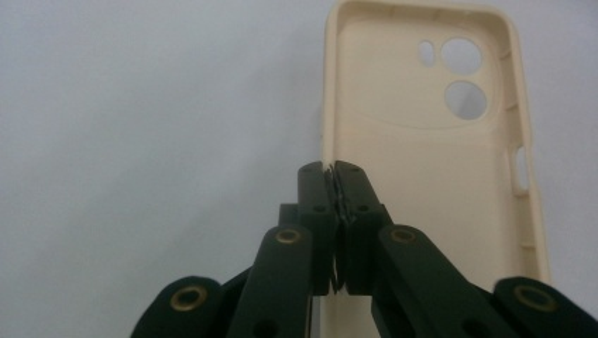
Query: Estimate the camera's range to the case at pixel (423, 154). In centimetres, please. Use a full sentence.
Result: Measured from the camera, the case at pixel (423, 154) is 11.0 centimetres away.
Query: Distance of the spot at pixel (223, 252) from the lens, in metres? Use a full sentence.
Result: In camera coordinates, the spot at pixel (223, 252) has a depth of 0.131 metres.
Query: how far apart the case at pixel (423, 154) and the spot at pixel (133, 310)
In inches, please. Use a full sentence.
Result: The actual distance between the case at pixel (423, 154) and the spot at pixel (133, 310) is close to 5.0 inches.
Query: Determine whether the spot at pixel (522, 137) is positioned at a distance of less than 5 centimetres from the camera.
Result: No
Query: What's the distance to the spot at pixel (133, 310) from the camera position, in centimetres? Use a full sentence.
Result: The spot at pixel (133, 310) lies at roughly 11.9 centimetres from the camera.
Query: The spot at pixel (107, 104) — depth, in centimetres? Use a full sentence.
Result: The spot at pixel (107, 104) lies at roughly 15.6 centimetres from the camera.
